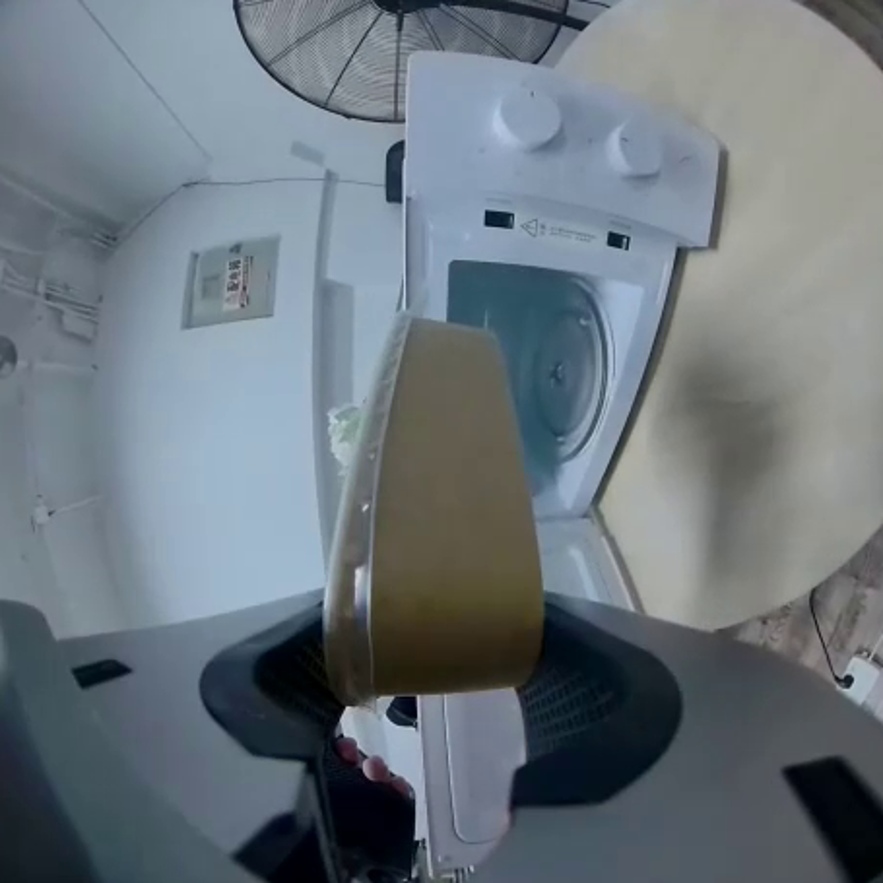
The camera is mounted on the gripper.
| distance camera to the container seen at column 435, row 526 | 3 inches. |
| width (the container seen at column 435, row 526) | 2 inches. |
